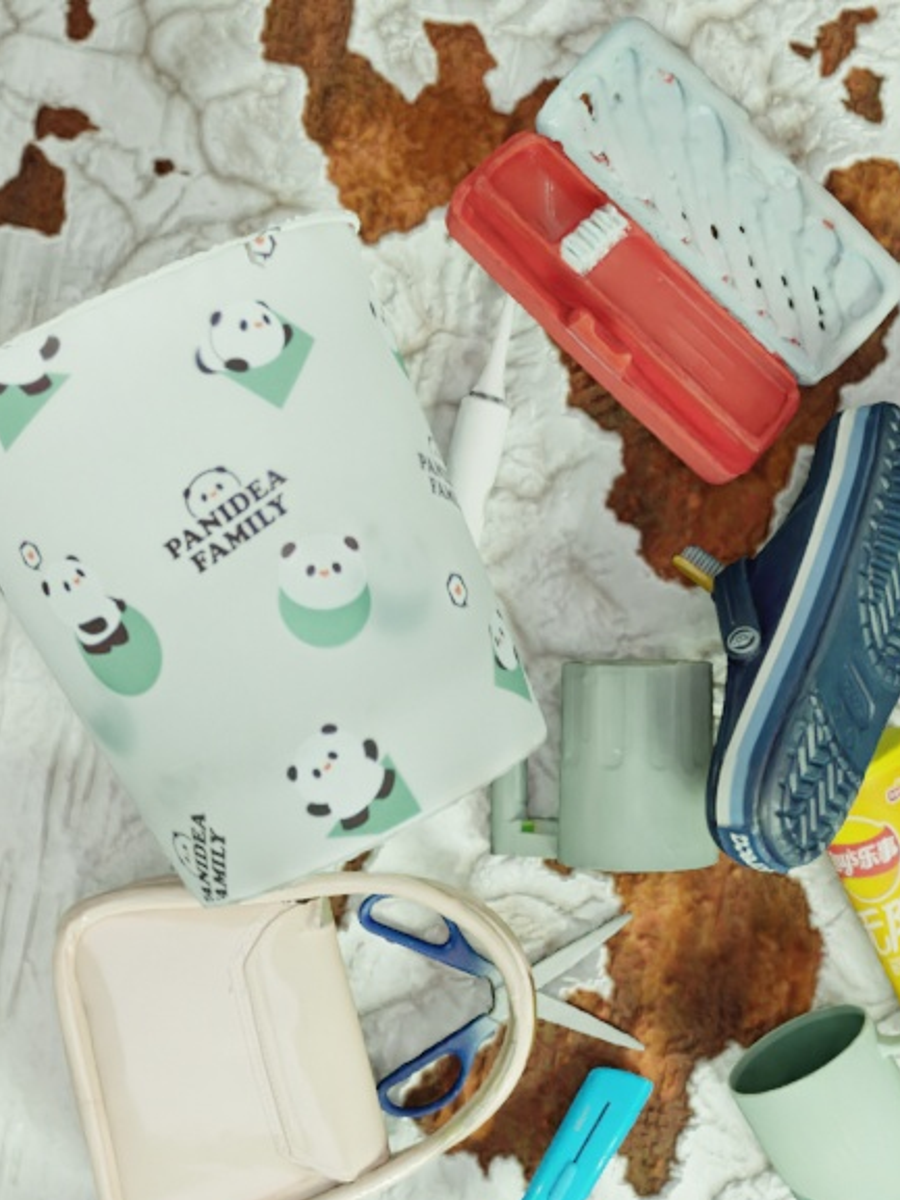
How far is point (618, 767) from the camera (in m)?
0.939
